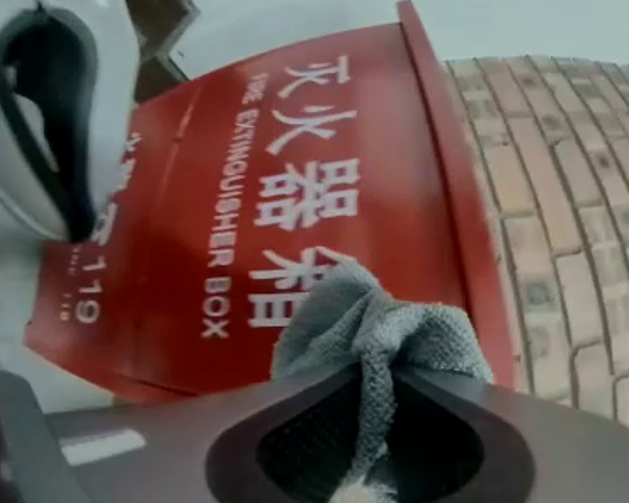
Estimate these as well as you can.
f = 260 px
Q1. How far is the point at (155, 116) from where the picture was taken? In cm, please.
A1. 28.8

Q2. The point at (313, 182) nearer to the lens than the point at (556, 213)? Write 1 for yes and 0 for no.
A2. 1

Q3. Of the two, the point at (216, 24) and the point at (289, 230), which is closest to the camera?
A3. point at (289, 230)

Q4. how far is it the point at (289, 230) to the point at (260, 245)
In cm, please.
A4. 2.1

Q5. Tell me how far into the scene the point at (260, 245) sits, measured from the camera. In cm, please.
A5. 16.3

Q6. Find the distance between the point at (155, 116) and the point at (201, 218). In cm, please.
A6. 20.7

